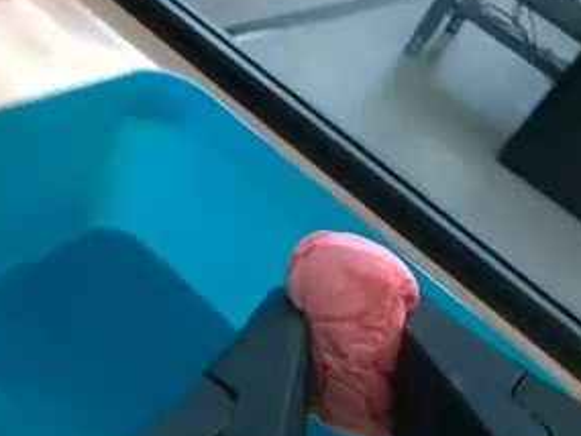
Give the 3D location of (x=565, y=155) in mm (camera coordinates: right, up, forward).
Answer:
(964, 219, 2308)

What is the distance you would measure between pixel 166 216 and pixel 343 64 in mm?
2347

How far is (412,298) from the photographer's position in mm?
97

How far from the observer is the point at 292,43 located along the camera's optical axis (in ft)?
8.013

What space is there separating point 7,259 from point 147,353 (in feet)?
0.182

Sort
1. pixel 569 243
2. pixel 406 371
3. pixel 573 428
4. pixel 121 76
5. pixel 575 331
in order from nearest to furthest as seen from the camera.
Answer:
pixel 573 428
pixel 406 371
pixel 121 76
pixel 575 331
pixel 569 243

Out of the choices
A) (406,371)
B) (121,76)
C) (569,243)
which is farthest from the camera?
(569,243)

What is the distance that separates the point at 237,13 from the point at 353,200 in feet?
7.488

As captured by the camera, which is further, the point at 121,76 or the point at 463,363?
the point at 121,76

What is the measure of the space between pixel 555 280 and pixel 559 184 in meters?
0.441

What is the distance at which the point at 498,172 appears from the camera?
2.433 meters

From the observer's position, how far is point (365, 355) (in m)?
0.090

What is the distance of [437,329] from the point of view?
0.293 feet

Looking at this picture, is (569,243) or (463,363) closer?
(463,363)

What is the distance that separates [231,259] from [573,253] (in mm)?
2235

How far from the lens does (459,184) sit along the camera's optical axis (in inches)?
87.73

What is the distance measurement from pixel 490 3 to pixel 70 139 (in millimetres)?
2969

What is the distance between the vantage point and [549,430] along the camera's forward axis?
6.3 centimetres

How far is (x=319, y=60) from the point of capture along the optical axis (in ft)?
8.042

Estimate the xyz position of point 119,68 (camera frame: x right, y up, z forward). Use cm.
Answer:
(-8.7, 7.7, 33.8)

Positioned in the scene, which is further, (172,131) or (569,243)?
(569,243)

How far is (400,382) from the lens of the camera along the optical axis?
0.091 metres

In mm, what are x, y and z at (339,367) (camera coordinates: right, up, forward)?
(7, -20, 90)
